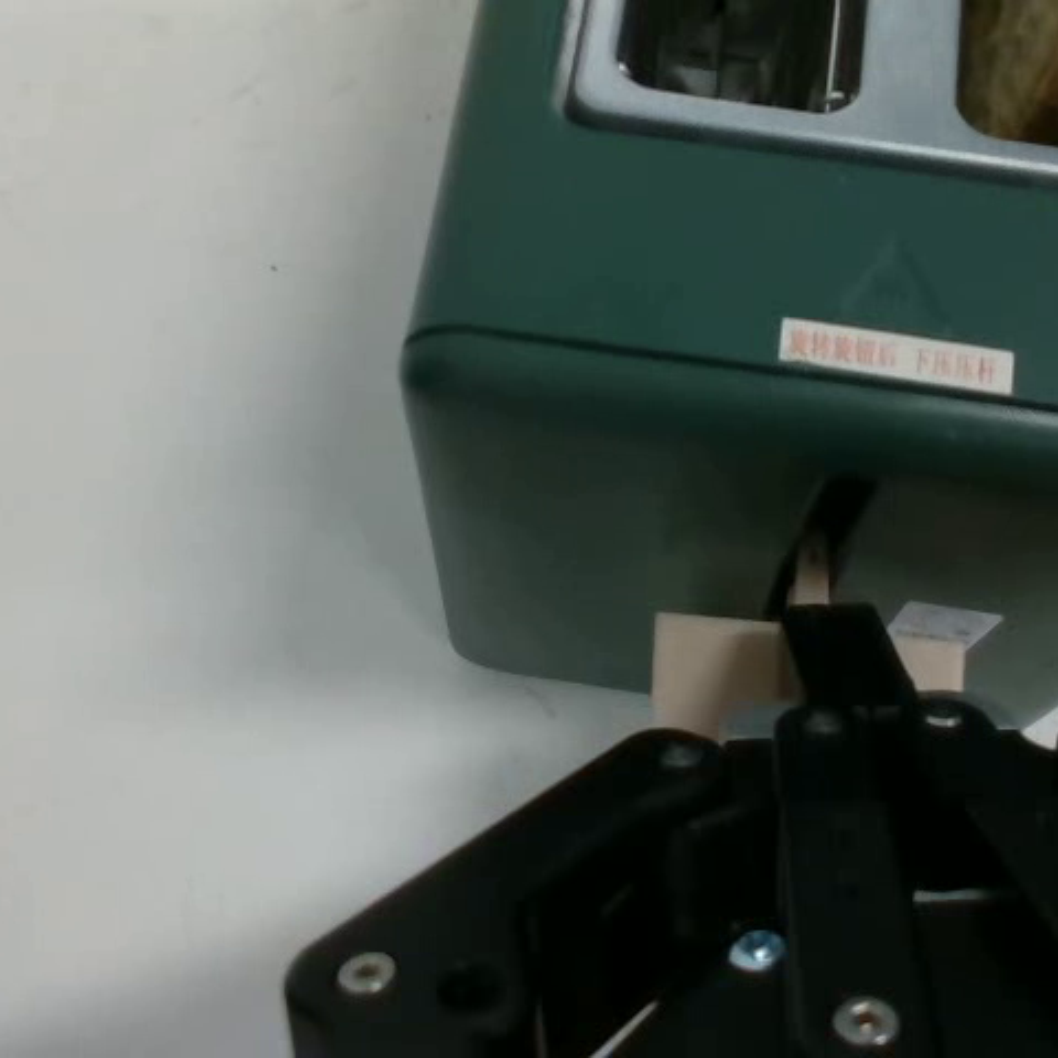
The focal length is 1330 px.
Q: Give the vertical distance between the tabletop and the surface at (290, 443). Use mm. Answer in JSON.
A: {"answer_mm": 0}
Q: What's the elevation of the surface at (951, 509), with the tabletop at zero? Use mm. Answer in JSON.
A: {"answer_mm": 142}
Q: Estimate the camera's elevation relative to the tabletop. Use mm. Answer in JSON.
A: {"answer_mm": 309}
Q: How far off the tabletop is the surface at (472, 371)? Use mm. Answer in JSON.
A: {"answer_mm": 155}
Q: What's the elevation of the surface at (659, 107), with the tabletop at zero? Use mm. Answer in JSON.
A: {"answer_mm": 161}
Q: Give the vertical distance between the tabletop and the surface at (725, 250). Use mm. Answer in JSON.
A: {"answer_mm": 160}
